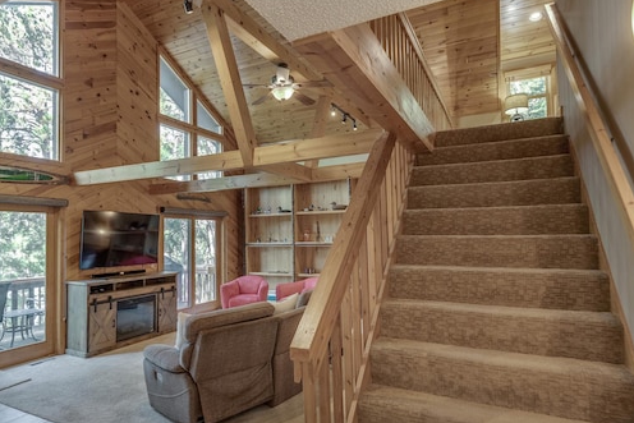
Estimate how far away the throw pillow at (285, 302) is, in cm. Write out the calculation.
Edges: (273, 305), (299, 295)
Physical size: about 26.2 cm
Size in pixels = sqrt((299 - 273)^2 + (305 - 295)^2) = 28 px
Focal length: about 410 px
Distance from the camera = focal length * physical size / size in pixels = 410 * 26.2 / 28 = 383.6 cm
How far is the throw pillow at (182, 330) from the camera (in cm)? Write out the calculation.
Edges: (185, 313), (178, 349)
Physical size: about 28.5 cm
Size in pixels = sqrt((185 - 178)^2 + (349 - 313)^2) = 37 px
Distance from the camera = focal length * physical size / size in pixels = 410 * 28.5 / 37 = 315.8 cm
